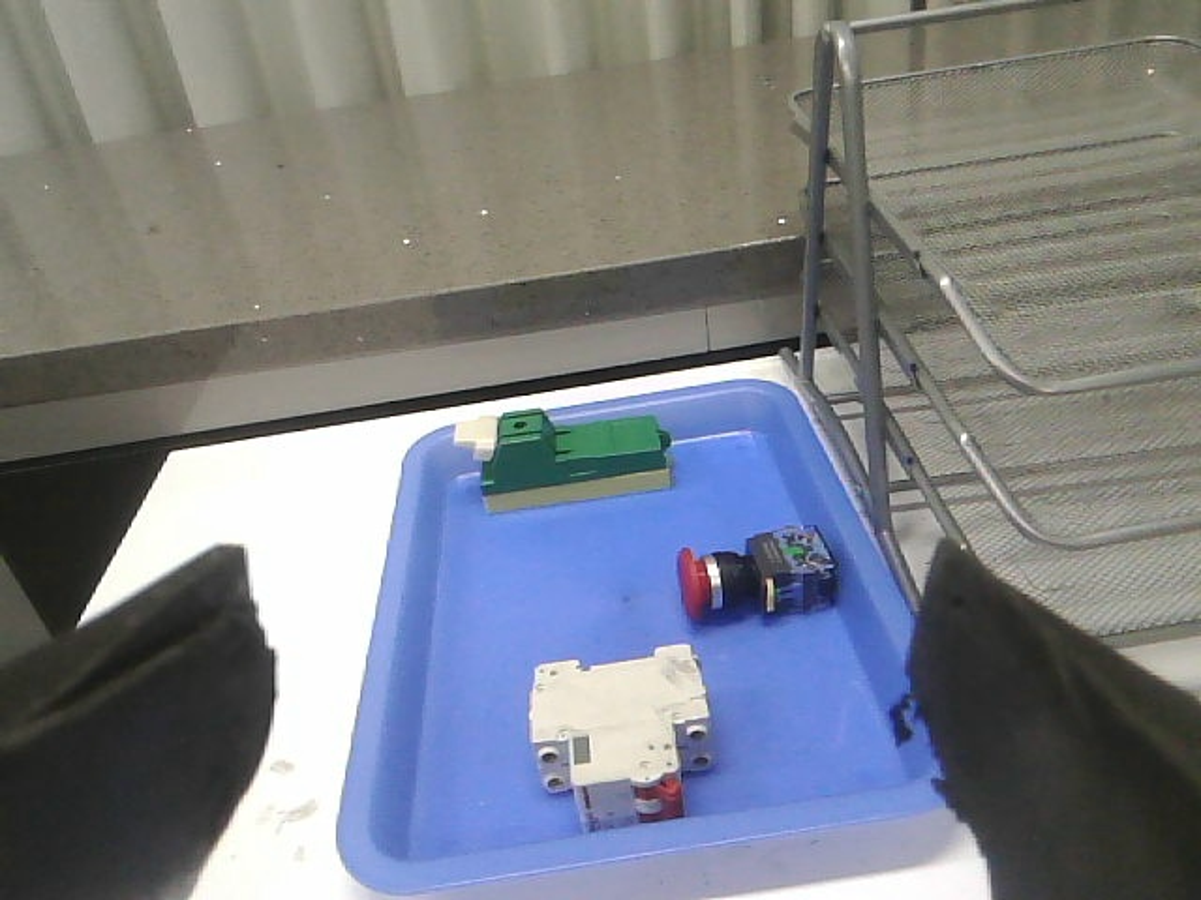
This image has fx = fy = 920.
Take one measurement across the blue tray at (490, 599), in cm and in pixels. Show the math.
Physical size ≈ 25.8 cm
Opposite edges: (366, 673), (898, 591)
Apparent size = √((898 - 366)² + (673 - 591)²) = 538 px
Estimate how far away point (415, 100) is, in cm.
116.5
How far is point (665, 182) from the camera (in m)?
0.780
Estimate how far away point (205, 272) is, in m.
0.749
